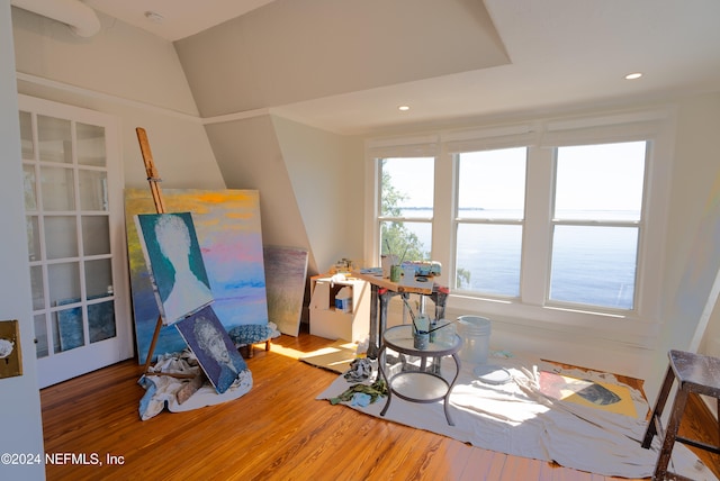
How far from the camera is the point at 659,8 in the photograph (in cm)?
157

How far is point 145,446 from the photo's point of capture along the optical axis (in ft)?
6.84

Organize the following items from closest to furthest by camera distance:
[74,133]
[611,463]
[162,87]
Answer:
[611,463] → [74,133] → [162,87]

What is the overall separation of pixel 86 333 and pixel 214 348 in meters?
1.13

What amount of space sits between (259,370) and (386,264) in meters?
1.49

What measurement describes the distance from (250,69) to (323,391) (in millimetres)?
2703

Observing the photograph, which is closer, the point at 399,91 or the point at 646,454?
the point at 646,454

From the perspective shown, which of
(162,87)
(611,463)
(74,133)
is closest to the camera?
(611,463)

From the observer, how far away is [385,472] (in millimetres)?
1918

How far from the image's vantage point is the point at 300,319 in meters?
4.27

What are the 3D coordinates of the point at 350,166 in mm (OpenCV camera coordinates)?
(-120, -924, 4324)

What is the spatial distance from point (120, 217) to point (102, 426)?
1678 mm

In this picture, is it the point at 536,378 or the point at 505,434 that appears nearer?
the point at 505,434

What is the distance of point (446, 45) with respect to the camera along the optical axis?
2.16 meters

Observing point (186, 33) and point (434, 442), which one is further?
point (186, 33)

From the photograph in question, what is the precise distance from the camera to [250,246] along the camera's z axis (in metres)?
3.76

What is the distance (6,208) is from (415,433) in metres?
2.30

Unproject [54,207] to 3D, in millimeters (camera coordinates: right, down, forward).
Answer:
(-2352, -256, 2654)

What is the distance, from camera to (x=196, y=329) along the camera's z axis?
8.70ft

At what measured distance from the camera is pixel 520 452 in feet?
6.79

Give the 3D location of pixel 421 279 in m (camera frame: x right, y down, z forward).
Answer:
(0.48, 0.31, 2.72)

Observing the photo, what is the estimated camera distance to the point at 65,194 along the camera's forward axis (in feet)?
8.93

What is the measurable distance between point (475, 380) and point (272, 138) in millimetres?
2861
